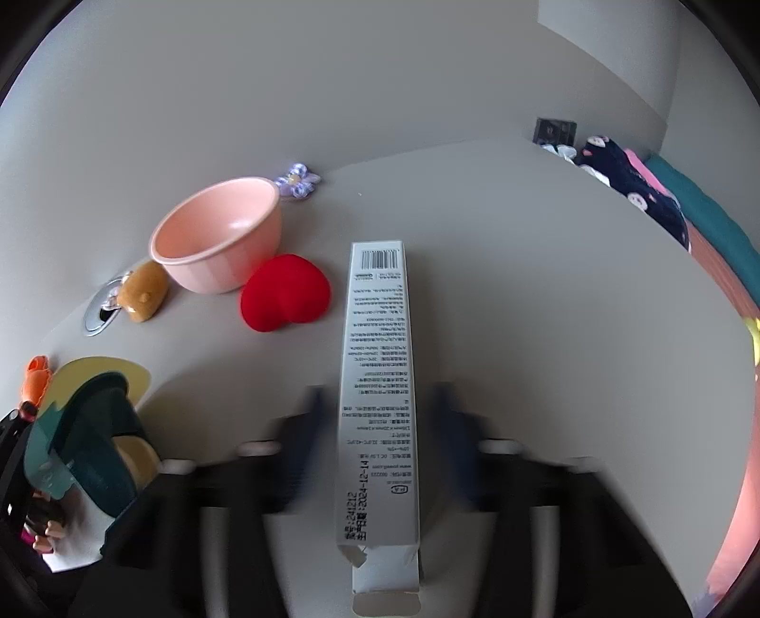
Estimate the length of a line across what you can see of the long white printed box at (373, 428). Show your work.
Actual size: about 2.7 cm
Opposite edges: (337, 430), (415, 427)
Size in the image = sqrt((415 - 337)^2 + (430 - 427)^2) = 78 px
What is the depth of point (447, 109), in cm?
27.3
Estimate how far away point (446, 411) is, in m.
0.10
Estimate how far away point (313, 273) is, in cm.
14.4
